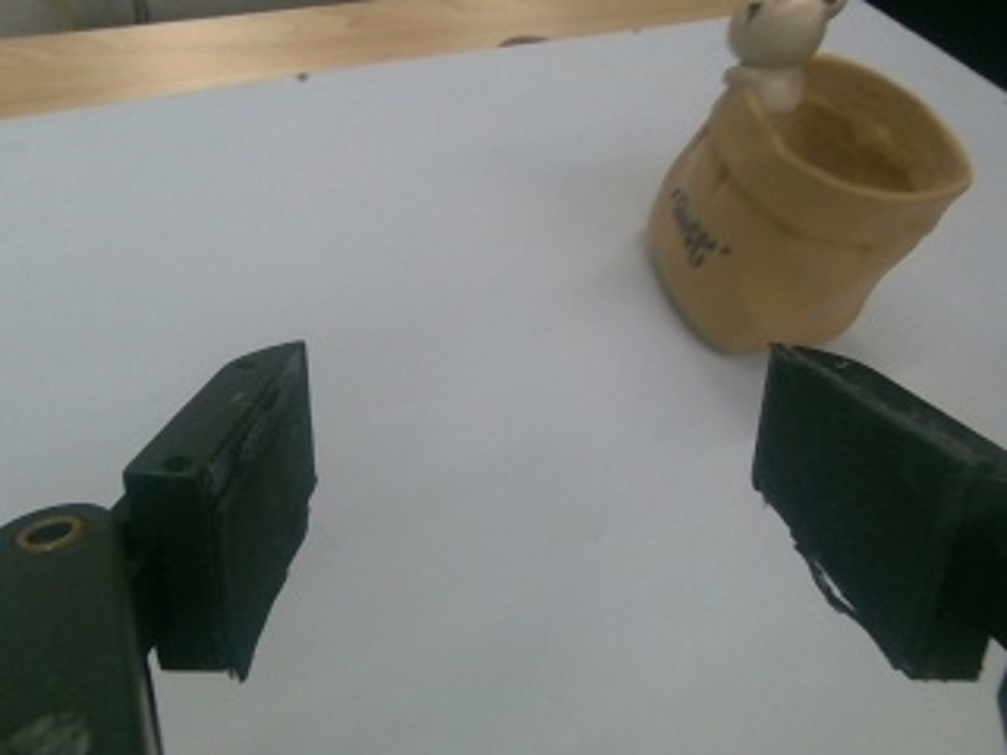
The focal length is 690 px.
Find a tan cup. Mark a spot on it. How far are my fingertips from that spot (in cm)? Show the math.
Where the fingertips would meet: pixel (526, 389), depth ≈ 11.2 cm
Tan cup: pixel (807, 215), depth ≈ 19.7 cm
Ahead = object depth − fingertip depth = 19.7 − 11.2 = 8.5 cm
Right of the fingertips ≈ 8.9 cm
Down from the fingertips ≈ -4.9 cm
Distance = √(ahead² + right² + down²) = √(8.5² + 8.9² + (-4.9)²) = 13.2 cm
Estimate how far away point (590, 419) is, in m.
0.223
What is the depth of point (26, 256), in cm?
23.2
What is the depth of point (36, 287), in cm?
22.4
